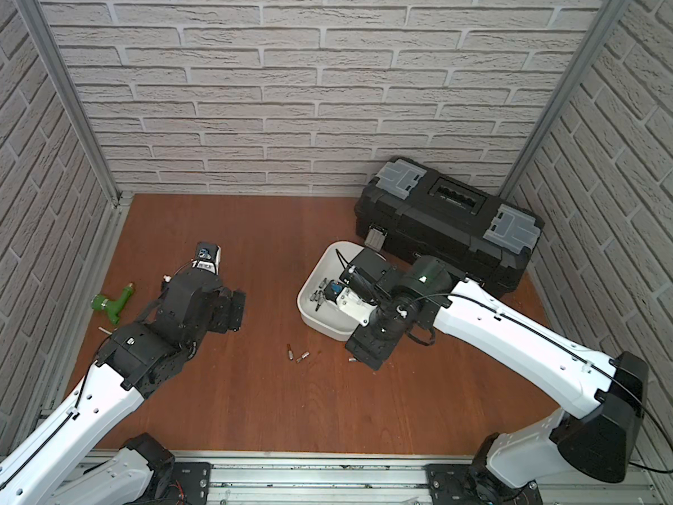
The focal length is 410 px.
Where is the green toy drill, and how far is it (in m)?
(113, 307), 0.971 m
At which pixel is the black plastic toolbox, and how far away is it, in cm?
(496, 240), 90.1 cm
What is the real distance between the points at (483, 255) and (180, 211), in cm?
80.8
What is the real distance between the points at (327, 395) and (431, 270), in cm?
44.5
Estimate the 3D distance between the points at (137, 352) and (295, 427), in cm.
45.9
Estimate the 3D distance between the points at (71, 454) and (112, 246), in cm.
76.6
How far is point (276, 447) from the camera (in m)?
0.802
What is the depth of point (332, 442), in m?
0.805
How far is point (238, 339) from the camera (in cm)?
94.4
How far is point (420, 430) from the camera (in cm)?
81.9
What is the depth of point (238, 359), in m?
0.907
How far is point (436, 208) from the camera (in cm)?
96.9
